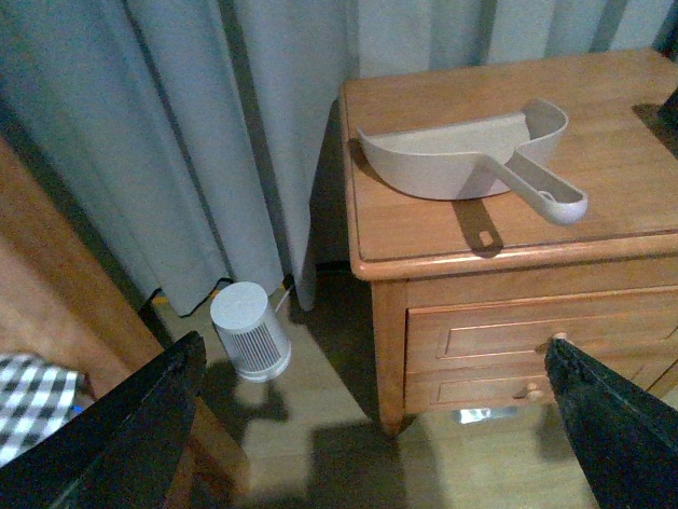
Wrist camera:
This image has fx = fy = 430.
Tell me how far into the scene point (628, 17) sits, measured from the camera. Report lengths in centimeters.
62 cm from the camera.
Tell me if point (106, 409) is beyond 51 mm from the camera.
Yes
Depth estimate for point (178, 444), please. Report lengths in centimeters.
It's roughly 9 cm from the lens.
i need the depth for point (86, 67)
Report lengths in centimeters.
The camera is 60 cm from point (86, 67).
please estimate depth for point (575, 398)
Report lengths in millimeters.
Roughly 90 mm from the viewpoint.
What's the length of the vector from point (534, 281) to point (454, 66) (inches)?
Straight line: 16 in.
